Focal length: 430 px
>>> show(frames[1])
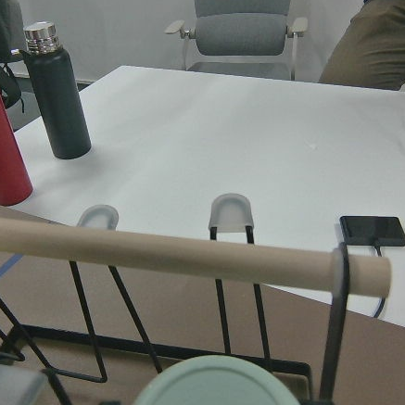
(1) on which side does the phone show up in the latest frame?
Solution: right
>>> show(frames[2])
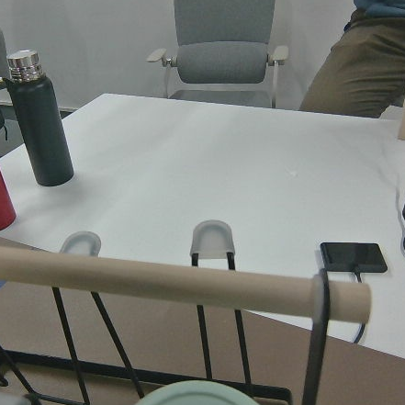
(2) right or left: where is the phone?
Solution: right
